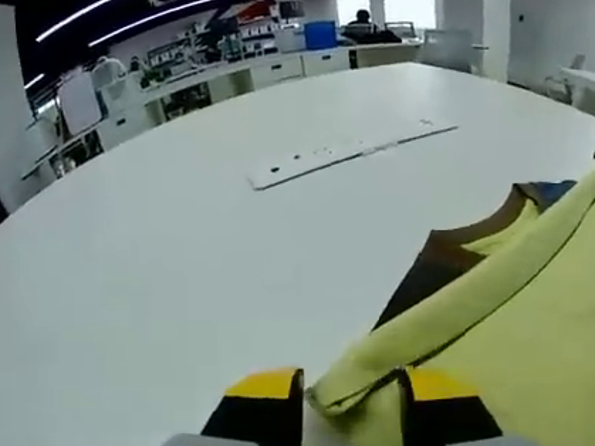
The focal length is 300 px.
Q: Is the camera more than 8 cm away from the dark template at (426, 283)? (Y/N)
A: Y
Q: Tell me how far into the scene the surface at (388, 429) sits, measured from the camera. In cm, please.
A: 10.1
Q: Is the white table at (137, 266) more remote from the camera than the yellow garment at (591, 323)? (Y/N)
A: Y
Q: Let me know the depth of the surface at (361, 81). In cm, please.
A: 70.1
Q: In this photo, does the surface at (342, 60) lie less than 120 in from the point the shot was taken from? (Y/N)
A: Y
